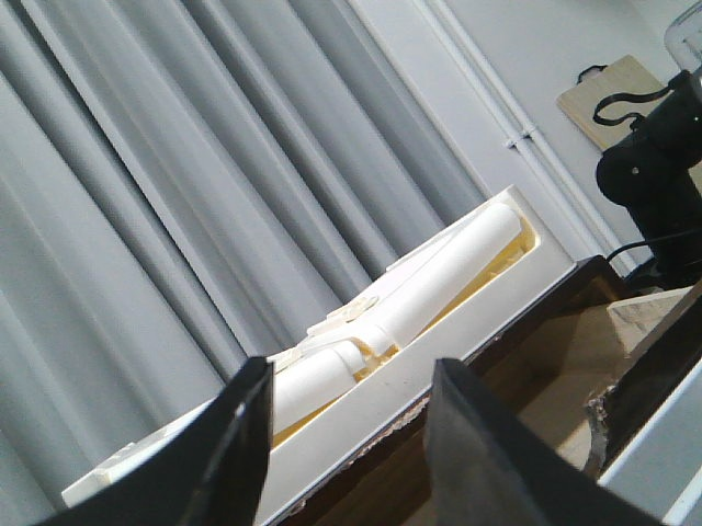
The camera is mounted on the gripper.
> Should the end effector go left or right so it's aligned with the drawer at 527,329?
right
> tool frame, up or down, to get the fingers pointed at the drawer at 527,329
down
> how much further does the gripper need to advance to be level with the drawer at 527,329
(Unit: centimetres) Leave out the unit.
20.0
